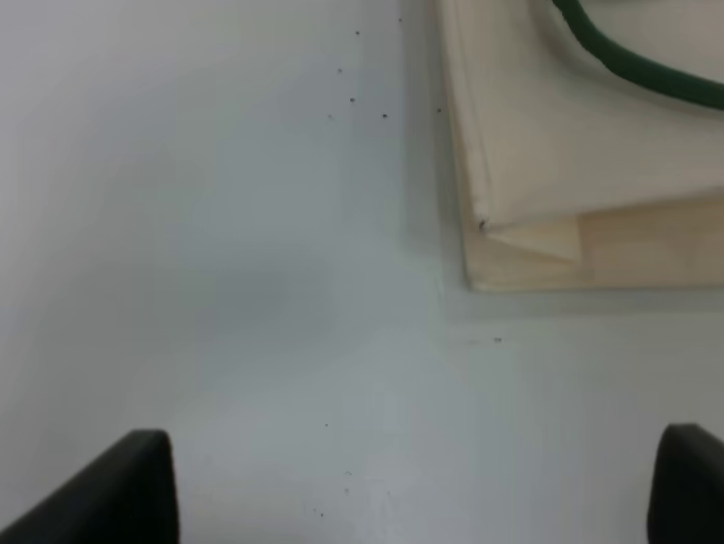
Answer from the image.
### Guess how far point (x=520, y=470) is from the lens. [mm] Reply in plain English.
372 millimetres.

### Point (x=228, y=374) and point (x=520, y=470): distance? [mm] Reply in plain English.
Best guess: 151 millimetres.

### Depth comparison between point (x=296, y=536) and point (x=349, y=59): which is farther? Reply in plain English.
Point (x=349, y=59) lies farther out.

### From this vantage point, how far off is point (x=228, y=374)? [mm] Reply in plain English.
The depth is 403 millimetres.

### Work out how far point (x=316, y=376) is from point (x=536, y=244). [mm] Reply in plain English.
Approximately 134 millimetres.

### For the log: distance between point (x=349, y=59) and point (x=296, y=536)? [mm] Reply in plain English.
They're about 299 millimetres apart.

### From the camera, how far is point (x=536, y=244)? [mm] Reply in plain English.
Point (x=536, y=244) sits about 418 millimetres away.

### depth of point (x=20, y=465)
[mm] Reply in plain English.
381 millimetres, roughly.

